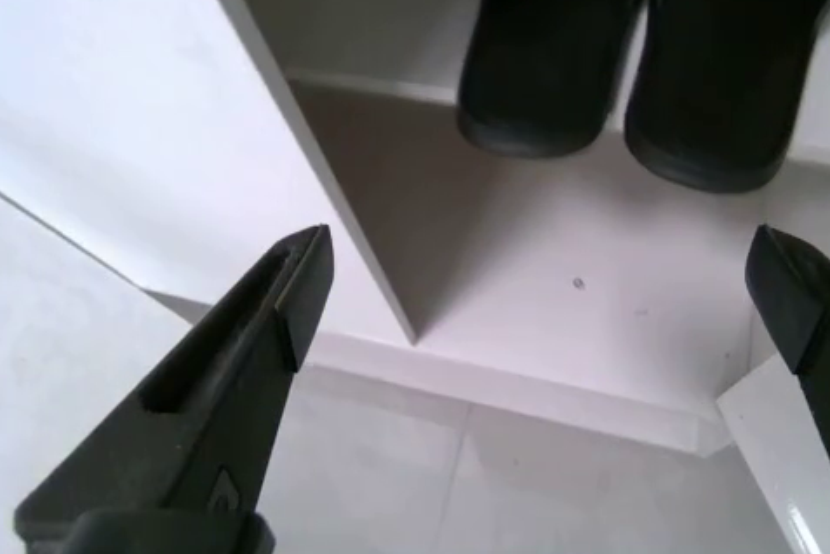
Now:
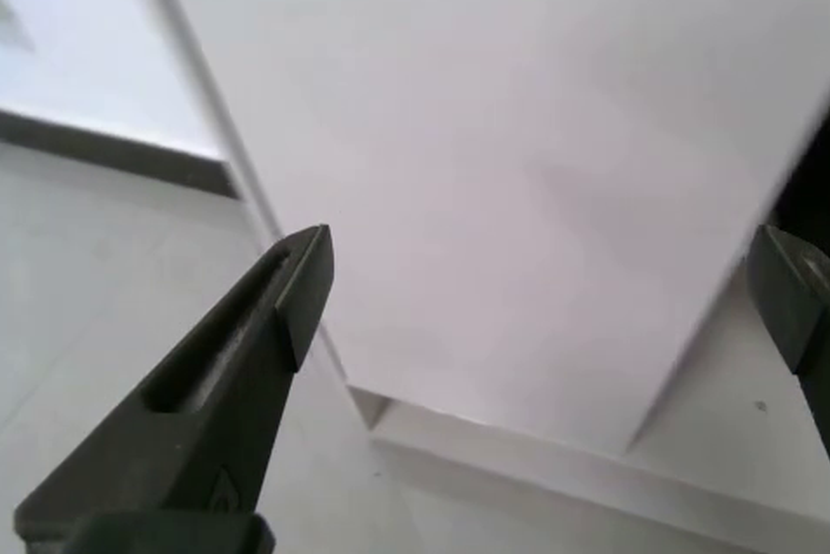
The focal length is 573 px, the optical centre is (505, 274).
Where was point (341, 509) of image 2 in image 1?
hidden
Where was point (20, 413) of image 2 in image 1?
out of view
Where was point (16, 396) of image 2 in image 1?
out of view
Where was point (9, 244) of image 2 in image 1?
out of view
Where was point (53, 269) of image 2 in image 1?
out of view
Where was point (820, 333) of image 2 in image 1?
on the gripper
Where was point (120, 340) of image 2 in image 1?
out of view
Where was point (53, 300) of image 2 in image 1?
out of view
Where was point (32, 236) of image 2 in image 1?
out of view
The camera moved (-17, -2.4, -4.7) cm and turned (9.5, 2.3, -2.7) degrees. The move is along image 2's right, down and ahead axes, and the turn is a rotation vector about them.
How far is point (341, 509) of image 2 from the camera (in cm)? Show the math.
Match in image 1: hidden, so can't triangulate
Estimated depth ≈ 53.7 cm
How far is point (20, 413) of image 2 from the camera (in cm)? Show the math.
Match in image 1: out of view, so can't triangulate
Estimated depth ≈ 61.7 cm
